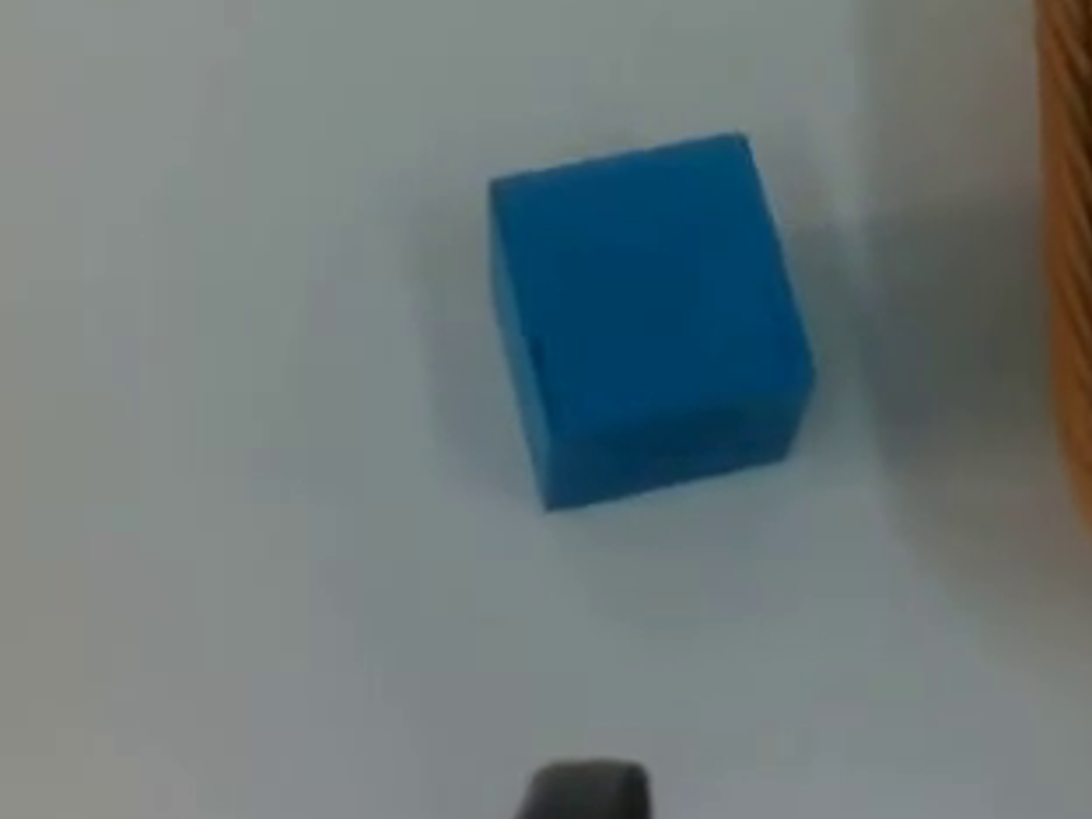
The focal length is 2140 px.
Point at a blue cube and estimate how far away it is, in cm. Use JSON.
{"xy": [642, 320], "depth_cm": 37.6}
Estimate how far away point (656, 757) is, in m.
0.394
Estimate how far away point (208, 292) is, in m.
0.424
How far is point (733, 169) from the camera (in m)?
0.390
